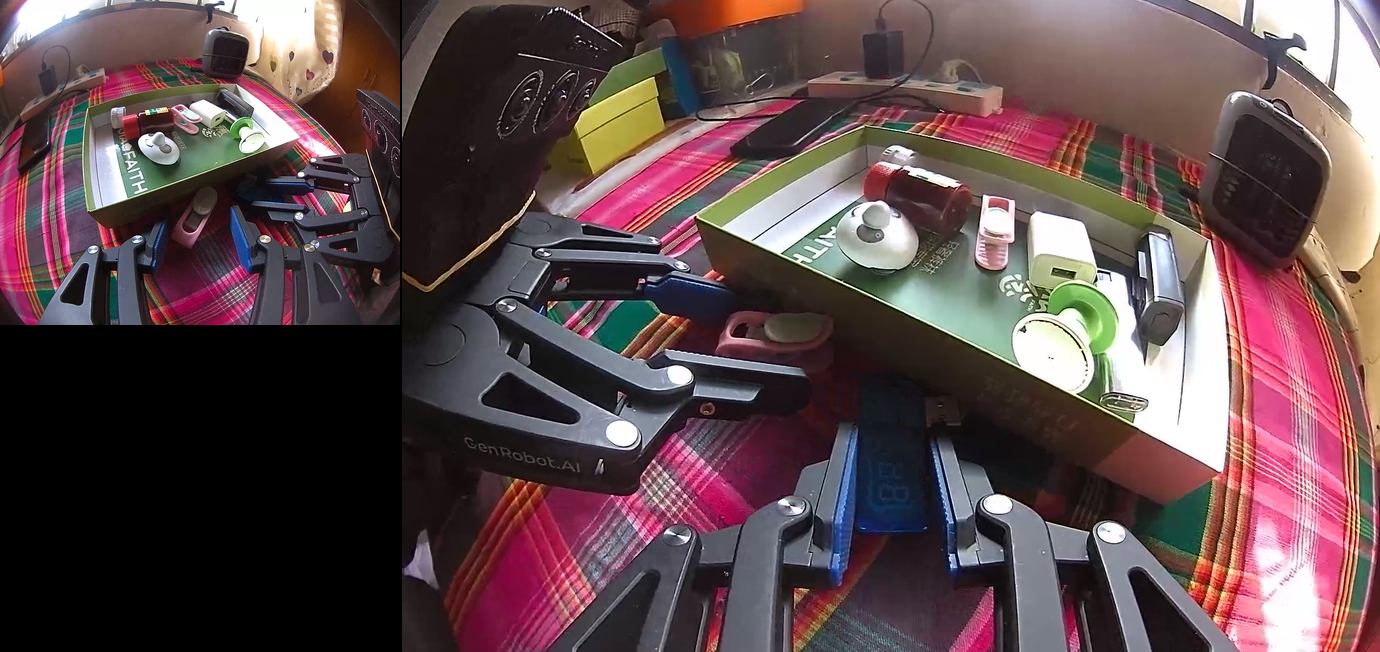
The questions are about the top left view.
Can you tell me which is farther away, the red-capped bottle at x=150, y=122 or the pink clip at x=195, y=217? The red-capped bottle
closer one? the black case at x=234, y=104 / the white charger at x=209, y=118 The white charger
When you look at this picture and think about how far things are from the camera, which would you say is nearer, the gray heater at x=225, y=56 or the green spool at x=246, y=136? The green spool
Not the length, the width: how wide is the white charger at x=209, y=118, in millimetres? 48 mm
